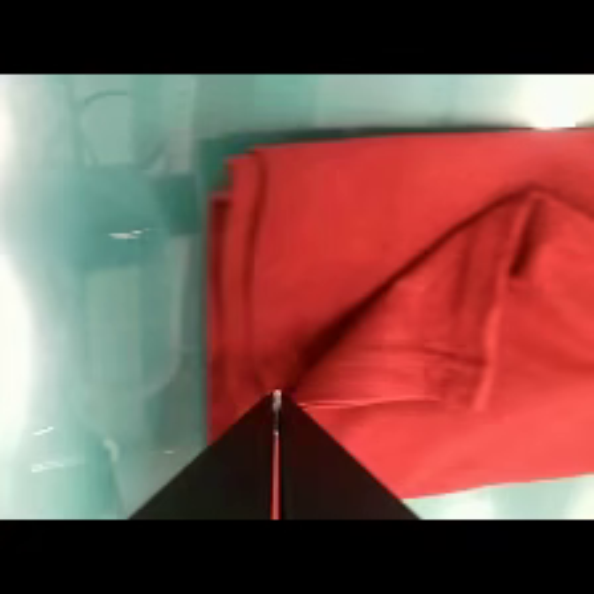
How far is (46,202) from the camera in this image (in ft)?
0.729

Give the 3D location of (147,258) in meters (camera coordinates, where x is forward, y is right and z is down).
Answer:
(0.238, -0.048, -0.018)

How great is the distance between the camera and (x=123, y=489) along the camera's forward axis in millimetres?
272

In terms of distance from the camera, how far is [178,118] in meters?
0.223

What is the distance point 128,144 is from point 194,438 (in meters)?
0.125

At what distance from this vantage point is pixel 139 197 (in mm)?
230

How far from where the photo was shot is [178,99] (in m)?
0.221

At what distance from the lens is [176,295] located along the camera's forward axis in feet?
0.809

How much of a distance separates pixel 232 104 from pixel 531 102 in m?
0.127

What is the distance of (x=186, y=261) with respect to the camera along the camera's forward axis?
243mm

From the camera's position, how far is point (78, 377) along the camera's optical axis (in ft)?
0.814

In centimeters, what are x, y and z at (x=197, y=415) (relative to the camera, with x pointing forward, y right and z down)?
(26.8, -3.3, 4.5)

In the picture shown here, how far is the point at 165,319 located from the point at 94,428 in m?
0.055

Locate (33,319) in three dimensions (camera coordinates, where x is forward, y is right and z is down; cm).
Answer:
(23.5, -9.0, 0.5)

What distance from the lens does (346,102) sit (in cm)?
23.8

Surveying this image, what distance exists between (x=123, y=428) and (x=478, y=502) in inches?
7.56

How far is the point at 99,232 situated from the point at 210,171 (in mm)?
46
